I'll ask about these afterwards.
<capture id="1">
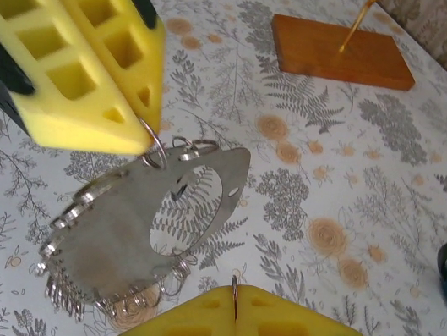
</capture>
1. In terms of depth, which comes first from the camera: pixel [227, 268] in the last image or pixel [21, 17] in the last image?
Pixel [21, 17] in the last image
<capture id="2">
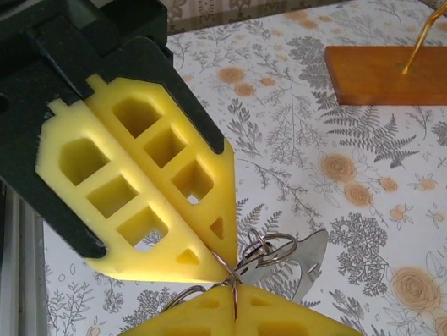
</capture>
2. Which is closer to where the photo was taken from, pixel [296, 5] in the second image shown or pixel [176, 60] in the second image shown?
Pixel [176, 60] in the second image shown
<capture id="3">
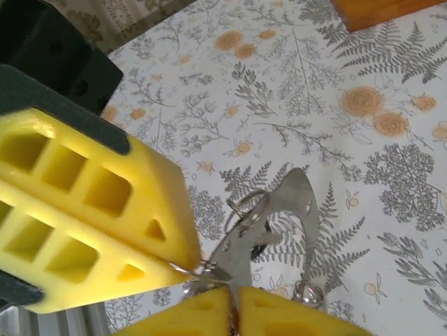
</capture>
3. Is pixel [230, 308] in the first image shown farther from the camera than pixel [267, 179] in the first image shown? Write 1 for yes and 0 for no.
0
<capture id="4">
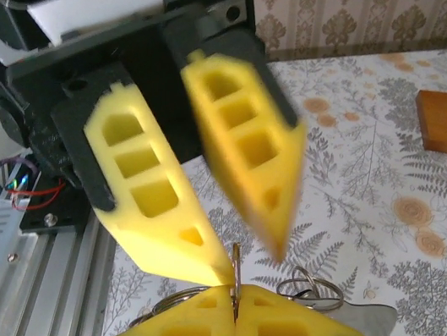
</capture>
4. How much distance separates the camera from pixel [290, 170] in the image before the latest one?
31.8 cm
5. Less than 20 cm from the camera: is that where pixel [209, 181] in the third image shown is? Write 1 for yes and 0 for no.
0
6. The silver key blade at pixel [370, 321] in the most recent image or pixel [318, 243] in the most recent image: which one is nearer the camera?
The silver key blade at pixel [370, 321] in the most recent image
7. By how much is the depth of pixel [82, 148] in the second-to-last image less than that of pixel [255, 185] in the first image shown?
26.6 cm
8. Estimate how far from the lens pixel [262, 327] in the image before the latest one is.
6.7 cm
